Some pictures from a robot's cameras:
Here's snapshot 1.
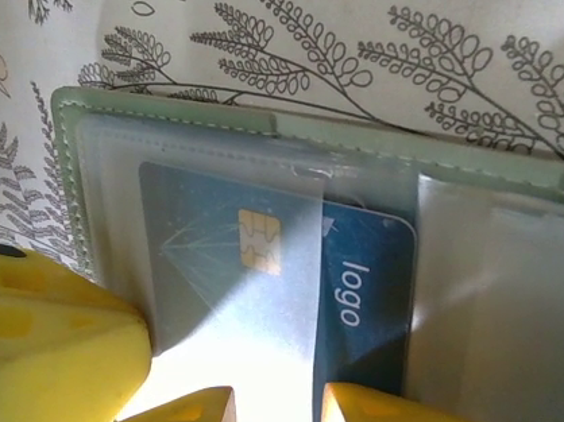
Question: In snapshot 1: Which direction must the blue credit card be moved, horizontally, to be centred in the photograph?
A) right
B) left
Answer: B

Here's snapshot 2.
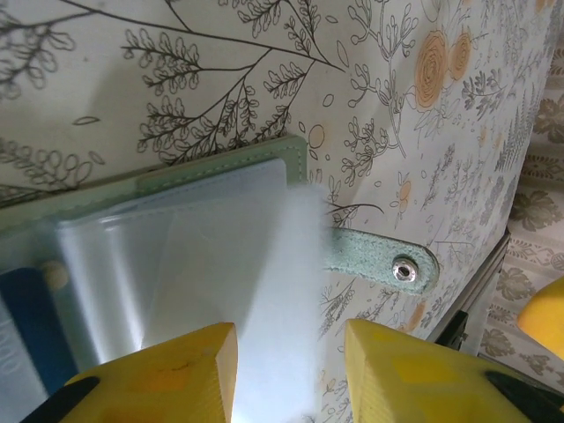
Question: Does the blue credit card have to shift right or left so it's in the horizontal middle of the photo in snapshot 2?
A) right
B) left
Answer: A

